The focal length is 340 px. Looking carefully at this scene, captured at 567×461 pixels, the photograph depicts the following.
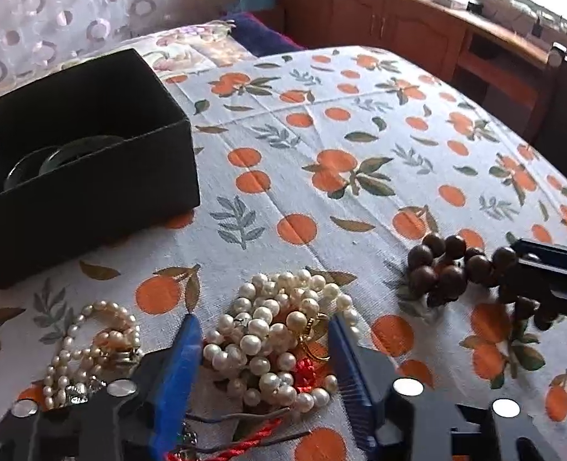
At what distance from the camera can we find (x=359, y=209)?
195 millimetres

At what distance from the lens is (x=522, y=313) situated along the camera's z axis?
0.465 ft

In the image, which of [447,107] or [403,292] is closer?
[403,292]

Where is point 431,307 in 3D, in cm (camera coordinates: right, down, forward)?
(7.4, 3.8, 15.7)

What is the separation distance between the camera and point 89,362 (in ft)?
0.393

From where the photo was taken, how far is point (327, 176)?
21.2 cm

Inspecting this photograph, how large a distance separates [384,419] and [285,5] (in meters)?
1.998

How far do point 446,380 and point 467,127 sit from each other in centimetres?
24.6

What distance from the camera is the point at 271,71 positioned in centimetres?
30.7

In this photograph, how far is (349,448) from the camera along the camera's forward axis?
11.3 cm

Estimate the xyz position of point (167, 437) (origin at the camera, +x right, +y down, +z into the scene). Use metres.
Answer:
(-0.027, 0.050, 0.068)

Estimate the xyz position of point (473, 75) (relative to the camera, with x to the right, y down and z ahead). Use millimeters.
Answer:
(784, -632, 1144)

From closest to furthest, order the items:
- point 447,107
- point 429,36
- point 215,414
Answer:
point 215,414 < point 447,107 < point 429,36

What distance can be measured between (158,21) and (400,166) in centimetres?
203.4

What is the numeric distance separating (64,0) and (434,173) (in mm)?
2006

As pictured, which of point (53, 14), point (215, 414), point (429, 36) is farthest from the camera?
point (53, 14)

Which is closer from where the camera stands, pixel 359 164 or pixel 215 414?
pixel 215 414

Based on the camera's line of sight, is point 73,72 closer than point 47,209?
No

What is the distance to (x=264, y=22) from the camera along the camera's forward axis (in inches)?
63.10

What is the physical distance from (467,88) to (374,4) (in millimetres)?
525

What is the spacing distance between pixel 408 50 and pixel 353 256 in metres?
1.344

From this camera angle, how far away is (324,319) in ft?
0.472

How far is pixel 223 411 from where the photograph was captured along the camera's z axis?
0.389 feet
